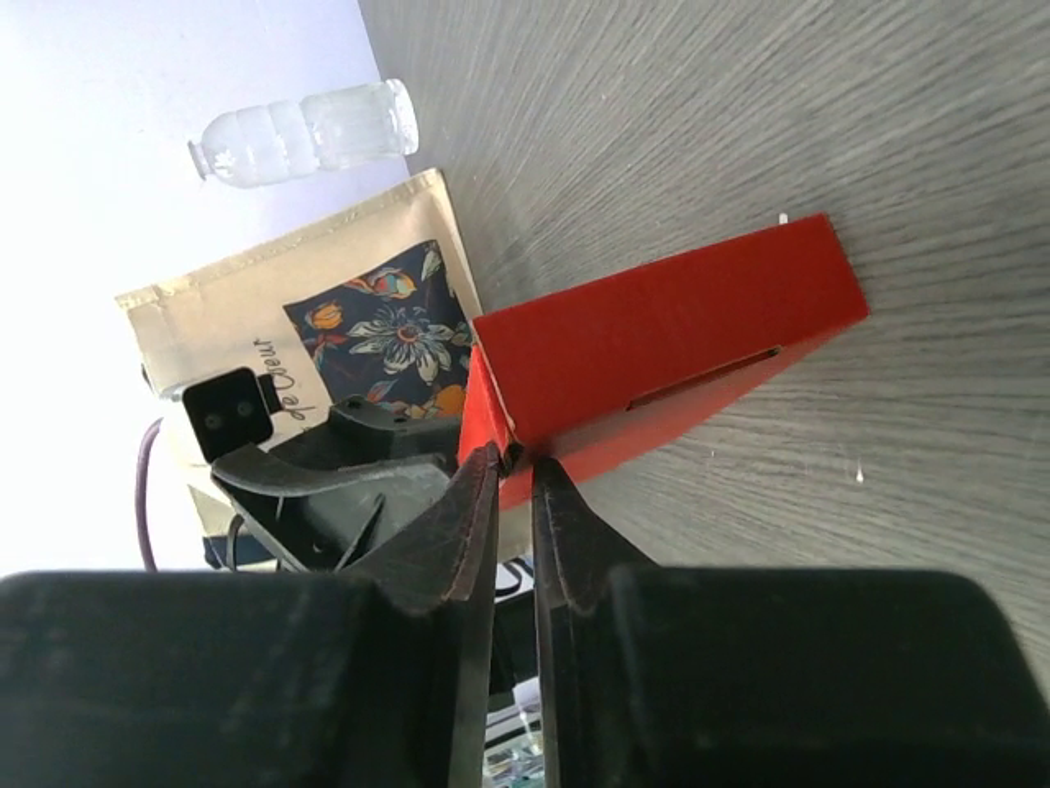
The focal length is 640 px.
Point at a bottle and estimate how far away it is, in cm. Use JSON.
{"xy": [253, 146], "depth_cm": 52.2}
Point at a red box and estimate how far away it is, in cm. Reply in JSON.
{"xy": [593, 373], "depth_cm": 12.2}
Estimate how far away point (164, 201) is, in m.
0.696
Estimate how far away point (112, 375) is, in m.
0.692
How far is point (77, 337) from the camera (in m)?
0.682
